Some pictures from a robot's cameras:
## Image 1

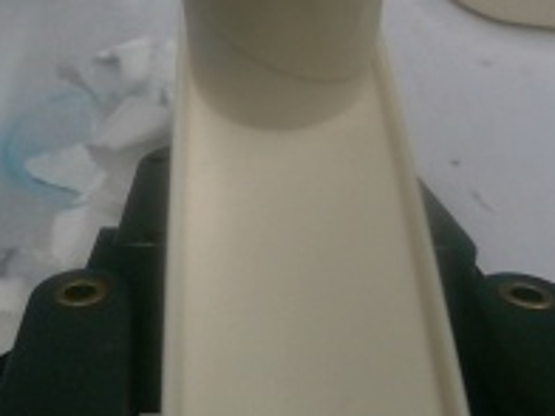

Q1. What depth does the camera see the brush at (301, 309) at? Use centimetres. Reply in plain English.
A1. From the viewpoint of this photo, the brush at (301, 309) is 7.4 centimetres away.

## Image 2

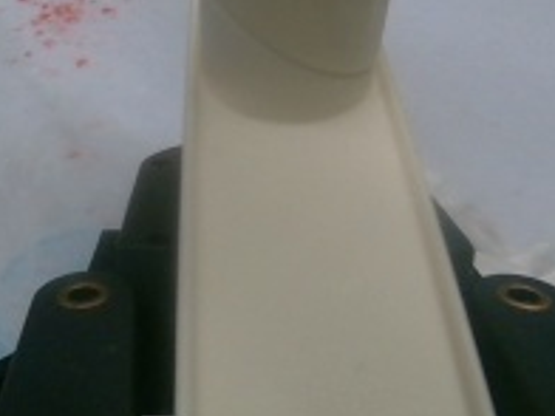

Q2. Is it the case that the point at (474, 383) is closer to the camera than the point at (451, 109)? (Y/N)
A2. Y

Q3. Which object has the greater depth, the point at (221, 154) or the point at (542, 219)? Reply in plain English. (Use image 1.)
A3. Comparing how far the point at (221, 154) and the point at (542, 219) are from the camera, the farther is the point at (542, 219).

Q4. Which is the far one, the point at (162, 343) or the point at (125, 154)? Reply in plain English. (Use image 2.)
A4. Of the point at (162, 343) and the point at (125, 154), the more distant from the viewpoint is the point at (125, 154).

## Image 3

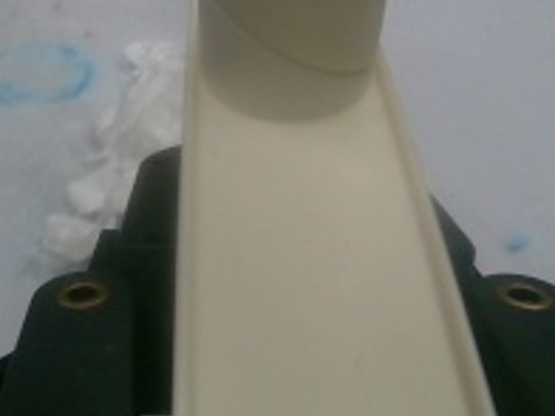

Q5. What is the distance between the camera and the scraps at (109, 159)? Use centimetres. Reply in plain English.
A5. Relative to the camera, the scraps at (109, 159) sits at a depth of 23.3 centimetres.

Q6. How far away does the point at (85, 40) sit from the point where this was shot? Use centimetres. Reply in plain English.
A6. The z-distance from the camera to the point at (85, 40) is 28.3 centimetres.

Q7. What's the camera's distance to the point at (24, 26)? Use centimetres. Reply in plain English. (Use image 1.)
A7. The depth of the point at (24, 26) is 19.6 centimetres.

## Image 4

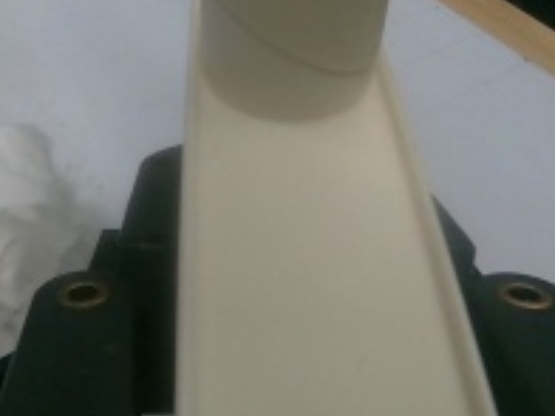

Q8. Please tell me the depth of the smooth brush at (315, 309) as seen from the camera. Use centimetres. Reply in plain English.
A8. The smooth brush at (315, 309) is at a depth of 7.3 centimetres.

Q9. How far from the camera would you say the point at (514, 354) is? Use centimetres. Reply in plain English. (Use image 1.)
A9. The range from the camera to the point at (514, 354) is 6.8 centimetres.

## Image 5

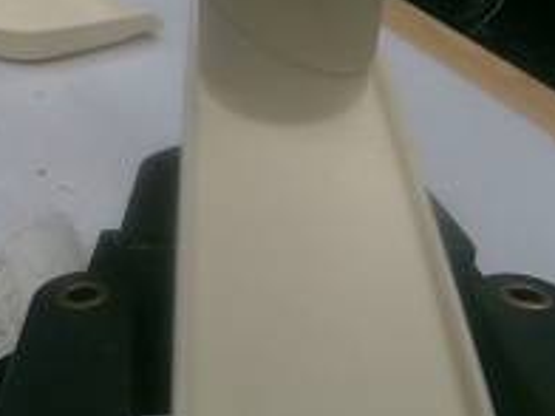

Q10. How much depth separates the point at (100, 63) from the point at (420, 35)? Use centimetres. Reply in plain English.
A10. Along the optical axis, the point at (420, 35) is offset behind the point at (100, 63) by 15.3 centimetres.

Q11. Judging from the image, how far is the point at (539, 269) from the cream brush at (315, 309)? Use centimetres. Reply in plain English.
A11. Between the point at (539, 269) and the cream brush at (315, 309), the distance is 24.0 centimetres.

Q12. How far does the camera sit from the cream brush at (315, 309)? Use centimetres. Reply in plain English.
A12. Along the camera's viewing axis, the cream brush at (315, 309) is 7.3 centimetres out.

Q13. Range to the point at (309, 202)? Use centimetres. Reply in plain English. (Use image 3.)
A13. The point at (309, 202) appears at a camera distance of 8.4 centimetres.

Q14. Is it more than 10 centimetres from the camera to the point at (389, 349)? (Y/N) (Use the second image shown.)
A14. N

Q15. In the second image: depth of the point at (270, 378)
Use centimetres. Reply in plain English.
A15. Measured from the camera, the point at (270, 378) is 6.8 centimetres away.

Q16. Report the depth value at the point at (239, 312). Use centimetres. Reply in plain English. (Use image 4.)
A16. The camera sees the point at (239, 312) at a depth of 7.3 centimetres.

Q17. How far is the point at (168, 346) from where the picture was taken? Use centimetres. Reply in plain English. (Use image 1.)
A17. Along the camera's viewing axis, the point at (168, 346) is 7.0 centimetres out.

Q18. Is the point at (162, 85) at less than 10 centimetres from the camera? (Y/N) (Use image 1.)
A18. N

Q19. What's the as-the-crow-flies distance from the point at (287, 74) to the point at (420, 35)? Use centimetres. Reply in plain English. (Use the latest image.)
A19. As the crow flies, the point at (287, 74) to the point at (420, 35) is 40.5 centimetres.

